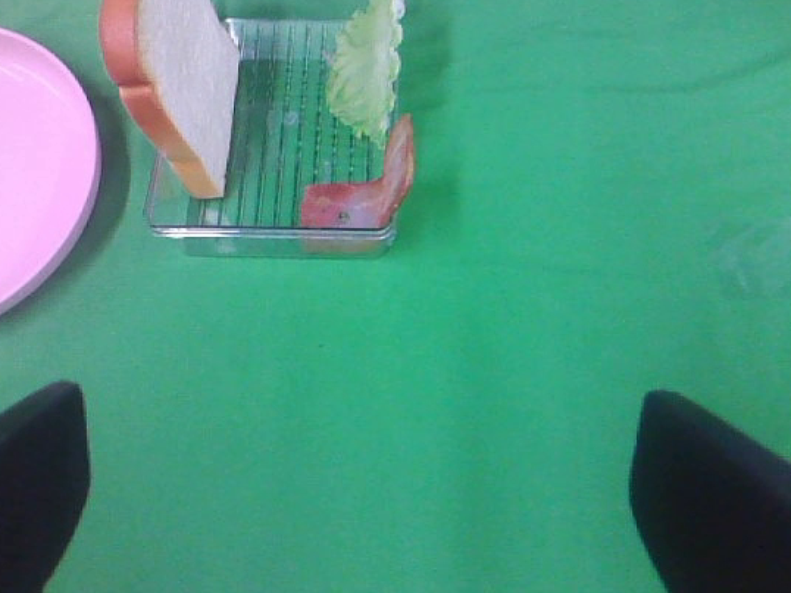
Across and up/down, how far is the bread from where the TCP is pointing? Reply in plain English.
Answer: 3.6 inches to the left and 1.2 inches up.
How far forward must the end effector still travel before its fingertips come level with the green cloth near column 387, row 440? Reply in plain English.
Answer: 8.8 inches forward.
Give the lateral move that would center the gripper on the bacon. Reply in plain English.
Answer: Best guess: 0.3 inches to the left.
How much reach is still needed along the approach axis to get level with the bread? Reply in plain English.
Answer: Approx. 11.0 inches.
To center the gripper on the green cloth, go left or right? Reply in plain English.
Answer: Right, no doubt.
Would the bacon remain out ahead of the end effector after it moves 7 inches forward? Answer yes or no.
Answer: Yes.
